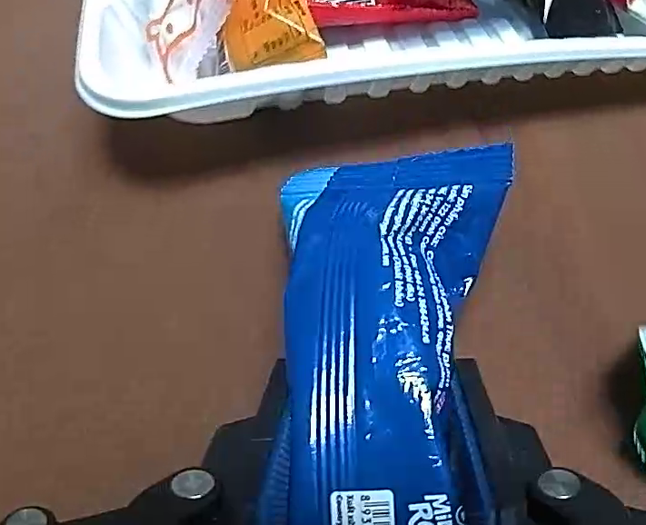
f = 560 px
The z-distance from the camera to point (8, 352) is 16 centimeters.
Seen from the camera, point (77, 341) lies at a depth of 17 centimeters.
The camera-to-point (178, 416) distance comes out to 16 centimeters.
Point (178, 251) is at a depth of 18 centimeters.
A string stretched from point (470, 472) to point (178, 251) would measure 13 centimeters.
